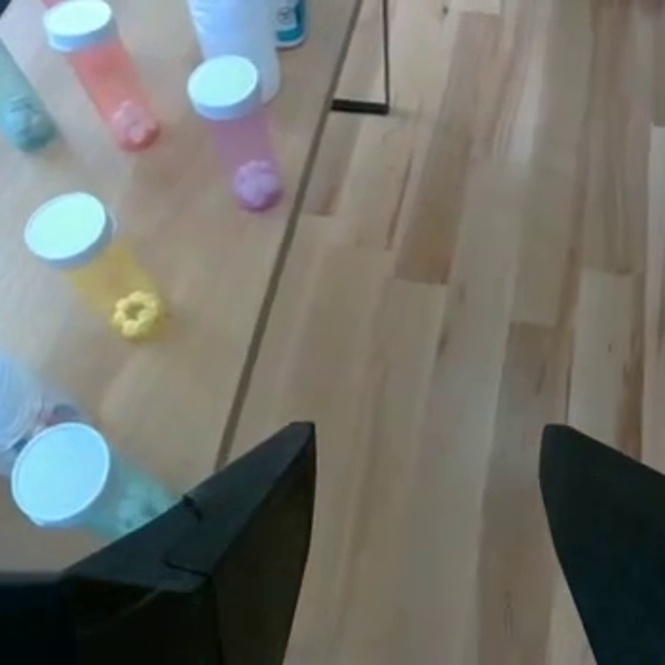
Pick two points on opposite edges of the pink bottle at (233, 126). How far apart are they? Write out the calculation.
Real size: about 6.3 cm
Edges: (216, 57), (254, 210)
Size in the image = sqrt((254 - 216)^2 + (210 - 57)^2) = 158 px
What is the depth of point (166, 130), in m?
0.295
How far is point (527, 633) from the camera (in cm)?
32.4
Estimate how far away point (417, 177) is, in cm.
46.5
